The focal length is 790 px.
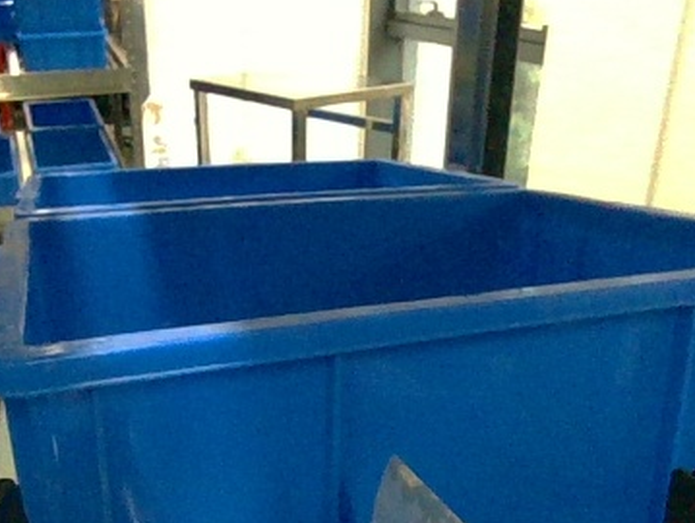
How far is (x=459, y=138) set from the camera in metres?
0.921

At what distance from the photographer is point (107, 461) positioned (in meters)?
0.299

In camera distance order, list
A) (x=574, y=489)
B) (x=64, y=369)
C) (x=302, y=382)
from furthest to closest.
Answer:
(x=574, y=489) → (x=302, y=382) → (x=64, y=369)

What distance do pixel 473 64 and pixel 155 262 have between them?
0.448 meters

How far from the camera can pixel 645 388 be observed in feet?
1.313

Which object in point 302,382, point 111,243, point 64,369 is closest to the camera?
point 64,369

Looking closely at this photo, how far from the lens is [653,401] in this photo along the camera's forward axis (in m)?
0.405

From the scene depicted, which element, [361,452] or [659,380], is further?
[659,380]

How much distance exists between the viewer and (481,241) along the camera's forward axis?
0.750 meters

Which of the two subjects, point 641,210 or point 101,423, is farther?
point 641,210

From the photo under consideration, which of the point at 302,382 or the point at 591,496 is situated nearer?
the point at 302,382

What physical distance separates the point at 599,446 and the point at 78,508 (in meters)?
0.255

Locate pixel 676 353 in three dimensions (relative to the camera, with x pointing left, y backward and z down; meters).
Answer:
(-0.165, -0.402, 0.047)

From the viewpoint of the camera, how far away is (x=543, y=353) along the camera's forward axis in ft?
1.208

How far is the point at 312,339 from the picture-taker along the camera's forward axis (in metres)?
0.314

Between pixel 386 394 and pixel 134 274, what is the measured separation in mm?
346

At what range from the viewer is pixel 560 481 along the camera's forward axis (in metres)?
0.393

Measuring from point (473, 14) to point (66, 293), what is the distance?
0.538m

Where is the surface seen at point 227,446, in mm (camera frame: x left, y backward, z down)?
(50, -317, 77)

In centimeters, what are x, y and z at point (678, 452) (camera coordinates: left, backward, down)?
(-17.5, -42.0, 10.2)

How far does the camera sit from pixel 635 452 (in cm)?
40.8

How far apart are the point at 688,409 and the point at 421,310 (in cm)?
17.9

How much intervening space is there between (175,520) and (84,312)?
13.15 inches
